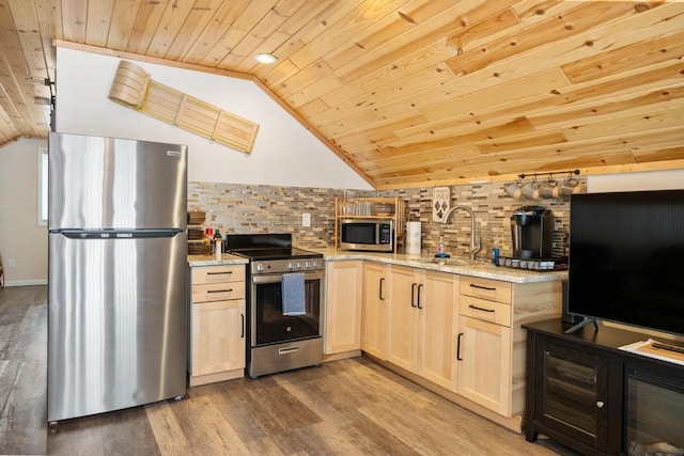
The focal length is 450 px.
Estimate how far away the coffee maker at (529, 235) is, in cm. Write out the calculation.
Endpoints: (532, 205), (532, 259)
Actual span: about 35.3 cm
Apparent span = 259 - 205 = 54 px
Depth = focal length * actual span / apparent span = 450 * 35.3 / 54 = 294.2 cm
